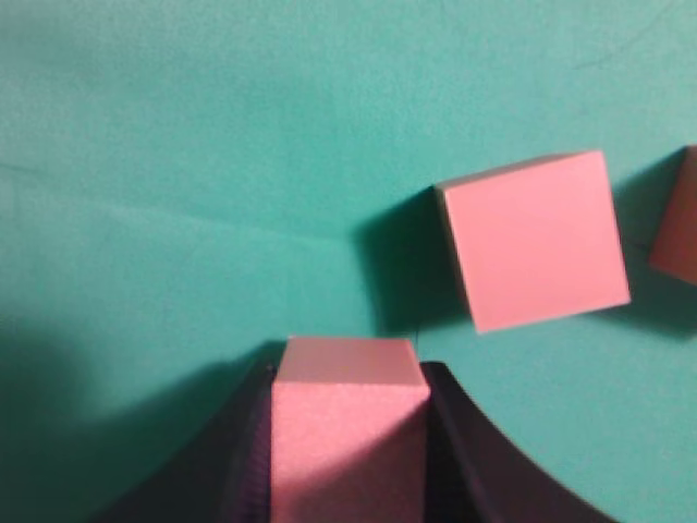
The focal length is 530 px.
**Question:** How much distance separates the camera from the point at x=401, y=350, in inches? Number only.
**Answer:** 4.8

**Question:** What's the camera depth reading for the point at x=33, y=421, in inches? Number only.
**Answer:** 6.3

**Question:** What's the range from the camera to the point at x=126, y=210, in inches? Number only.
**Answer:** 5.8

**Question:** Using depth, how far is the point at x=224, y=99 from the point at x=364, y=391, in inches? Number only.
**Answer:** 3.3

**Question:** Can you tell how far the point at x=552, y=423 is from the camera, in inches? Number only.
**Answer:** 5.6

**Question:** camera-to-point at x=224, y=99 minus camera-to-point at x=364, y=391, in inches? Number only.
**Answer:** 1.6

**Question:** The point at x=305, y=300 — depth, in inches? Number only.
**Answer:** 5.7

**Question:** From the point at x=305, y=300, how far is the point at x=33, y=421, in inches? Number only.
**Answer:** 3.6

